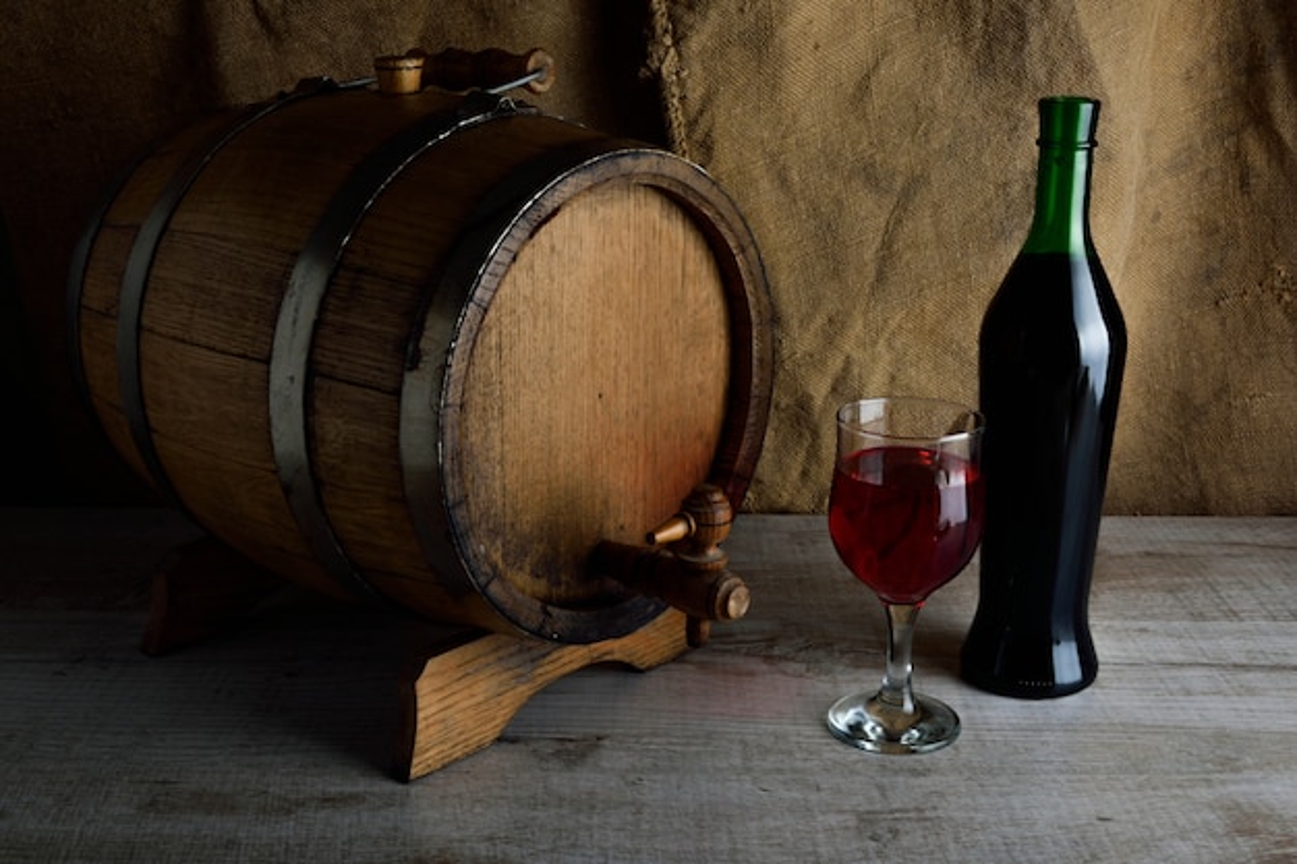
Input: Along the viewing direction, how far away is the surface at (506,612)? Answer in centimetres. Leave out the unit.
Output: 110.9
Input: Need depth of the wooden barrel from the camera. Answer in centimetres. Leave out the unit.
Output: 105.5
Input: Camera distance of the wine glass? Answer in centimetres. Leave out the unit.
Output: 111.7
